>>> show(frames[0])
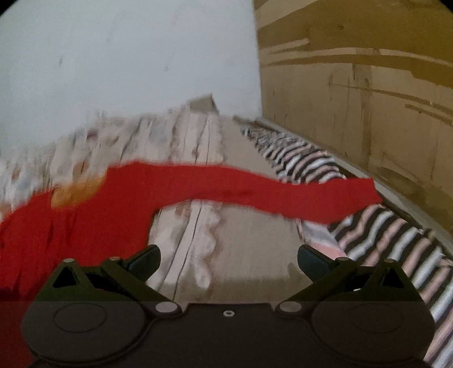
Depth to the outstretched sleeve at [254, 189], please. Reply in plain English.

35.5 centimetres, roughly.

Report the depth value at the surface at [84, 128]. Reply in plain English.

That's 57.3 centimetres.

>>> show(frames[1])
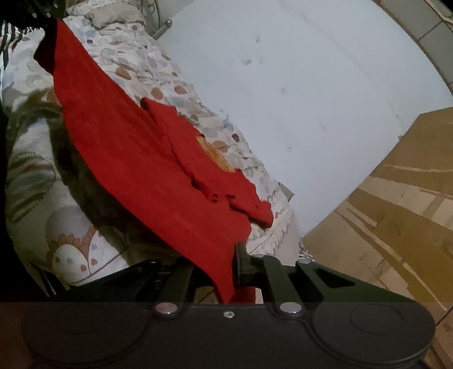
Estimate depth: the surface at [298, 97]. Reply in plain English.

The surface at [298, 97] sits about 152.4 centimetres away.

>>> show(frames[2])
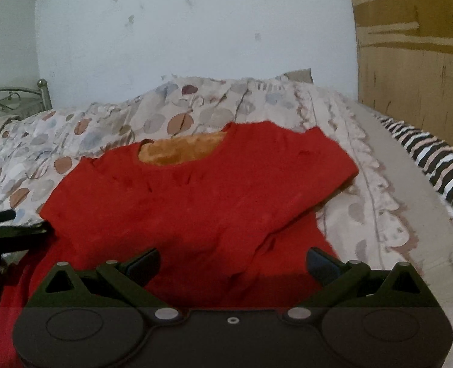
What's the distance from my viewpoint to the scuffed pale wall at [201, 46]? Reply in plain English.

I'd say 117.5 centimetres.

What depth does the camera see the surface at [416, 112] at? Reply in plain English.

The camera is 63.7 centimetres from the surface at [416, 112].

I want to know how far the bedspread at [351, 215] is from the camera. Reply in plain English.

I'd estimate 20.4 centimetres.

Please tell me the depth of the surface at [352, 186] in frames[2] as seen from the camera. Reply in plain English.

Close to 24.6 centimetres.

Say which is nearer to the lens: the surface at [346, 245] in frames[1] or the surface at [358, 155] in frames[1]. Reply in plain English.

Should be the surface at [346, 245] in frames[1].

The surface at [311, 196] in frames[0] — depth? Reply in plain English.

I'd estimate 35.3 centimetres.

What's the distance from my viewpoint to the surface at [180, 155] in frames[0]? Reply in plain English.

Around 47.4 centimetres.

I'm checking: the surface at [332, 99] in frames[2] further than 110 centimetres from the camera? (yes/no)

no

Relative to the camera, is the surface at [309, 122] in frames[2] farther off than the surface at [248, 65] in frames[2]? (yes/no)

no

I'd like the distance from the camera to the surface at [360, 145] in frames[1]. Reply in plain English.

149.1 centimetres from the camera.

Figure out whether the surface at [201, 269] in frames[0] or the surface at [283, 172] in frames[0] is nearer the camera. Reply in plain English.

Looks like the surface at [201, 269] in frames[0].

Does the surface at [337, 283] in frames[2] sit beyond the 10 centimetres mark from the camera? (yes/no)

no

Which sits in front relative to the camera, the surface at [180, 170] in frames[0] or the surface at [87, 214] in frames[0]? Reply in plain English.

The surface at [87, 214] in frames[0], I think.

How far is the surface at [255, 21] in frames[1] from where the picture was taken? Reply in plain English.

Looks like 144.4 centimetres.

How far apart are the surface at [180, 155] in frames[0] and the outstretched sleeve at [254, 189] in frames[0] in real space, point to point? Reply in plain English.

Roughly 21.4 centimetres in a straight line.

